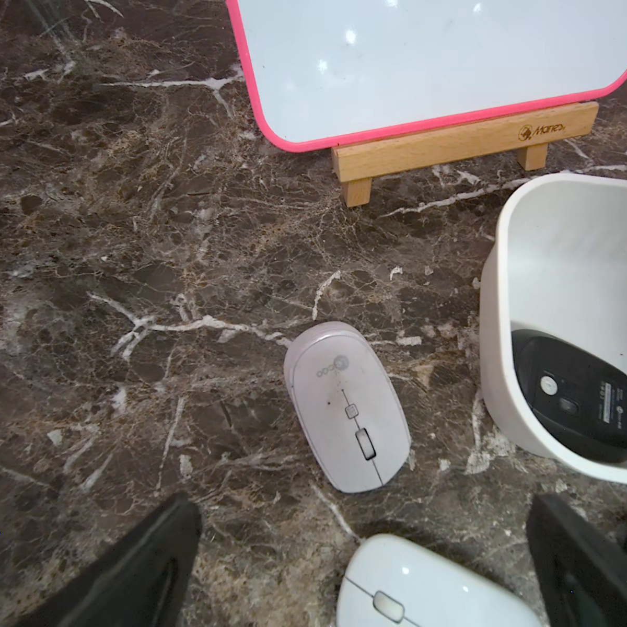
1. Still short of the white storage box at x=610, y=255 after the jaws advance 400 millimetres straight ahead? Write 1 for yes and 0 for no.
0
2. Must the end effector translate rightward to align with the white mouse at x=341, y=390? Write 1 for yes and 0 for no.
0
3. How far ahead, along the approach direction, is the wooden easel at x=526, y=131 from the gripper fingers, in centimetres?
Something like 20.8 centimetres.
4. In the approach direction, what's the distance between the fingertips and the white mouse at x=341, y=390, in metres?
Still 0.098 metres.
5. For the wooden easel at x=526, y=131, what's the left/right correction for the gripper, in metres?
From here, 0.113 metres to the right.
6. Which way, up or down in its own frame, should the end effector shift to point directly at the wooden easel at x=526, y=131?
It's up.
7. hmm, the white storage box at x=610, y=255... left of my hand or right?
Should be right.
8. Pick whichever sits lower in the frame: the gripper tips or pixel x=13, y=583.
Pixel x=13, y=583 is lower in the frame.
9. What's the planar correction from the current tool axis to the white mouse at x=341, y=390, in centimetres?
It's 1.3 centimetres to the left and 4.0 centimetres down in the gripper's frame.
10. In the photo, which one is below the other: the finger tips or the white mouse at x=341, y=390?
The finger tips appear below the white mouse at x=341, y=390 in the photo.
